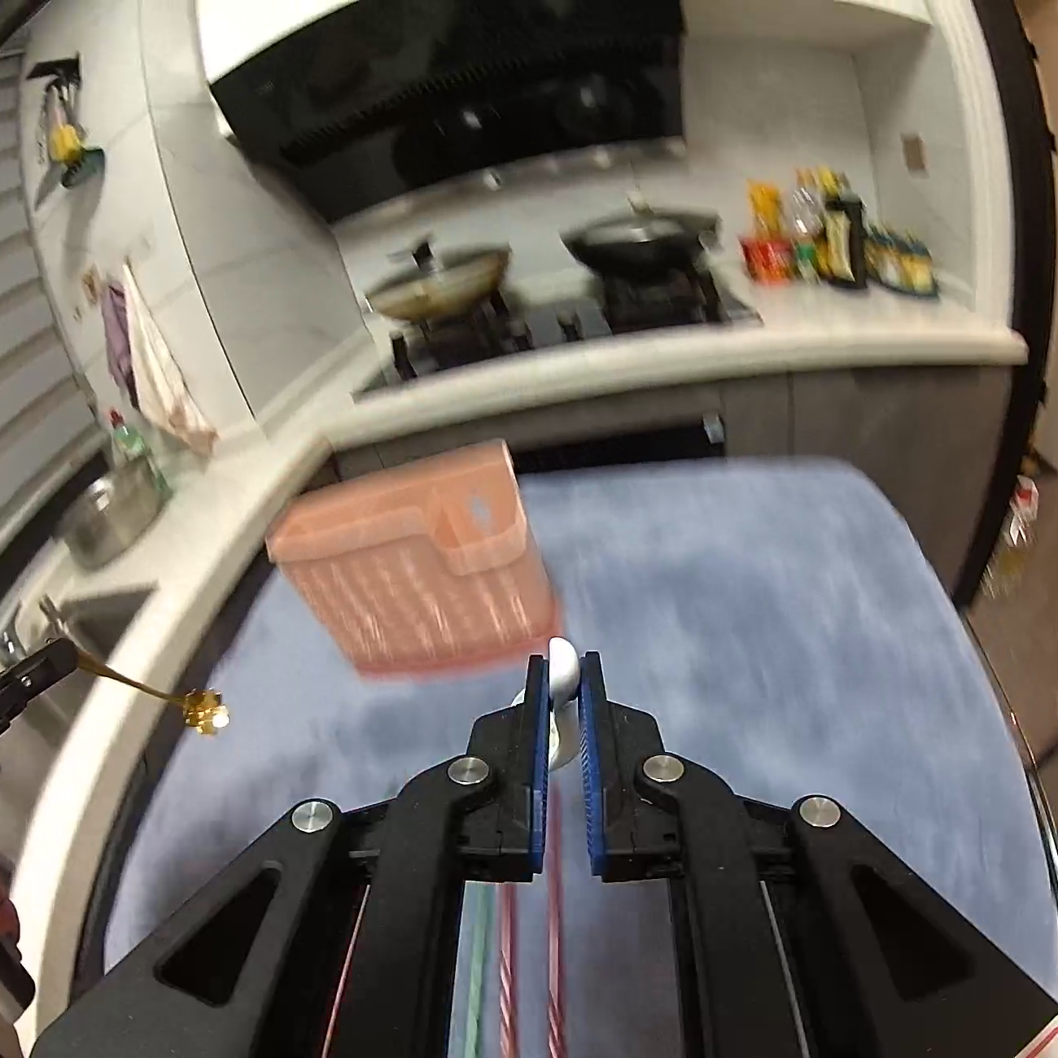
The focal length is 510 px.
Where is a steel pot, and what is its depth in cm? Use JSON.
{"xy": [440, 288], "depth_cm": 83.0}
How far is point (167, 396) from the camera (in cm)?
67.9
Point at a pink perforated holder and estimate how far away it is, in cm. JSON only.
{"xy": [418, 563], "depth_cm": 31.9}
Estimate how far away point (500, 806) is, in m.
0.074
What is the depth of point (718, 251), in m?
1.073
